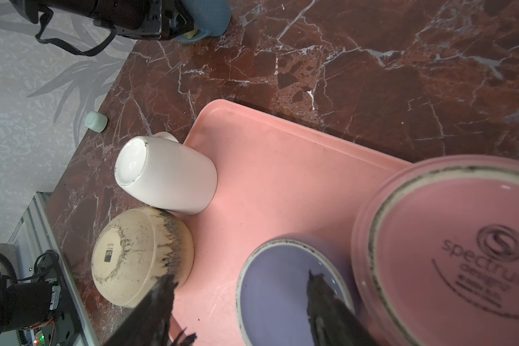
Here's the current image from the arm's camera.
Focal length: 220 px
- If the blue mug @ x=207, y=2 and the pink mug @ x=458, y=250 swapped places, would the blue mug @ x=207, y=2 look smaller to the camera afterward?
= no
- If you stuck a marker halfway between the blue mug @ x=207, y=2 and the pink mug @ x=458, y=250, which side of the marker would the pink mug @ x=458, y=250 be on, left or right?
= right
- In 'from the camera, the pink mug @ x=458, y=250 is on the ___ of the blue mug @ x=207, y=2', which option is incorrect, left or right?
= left
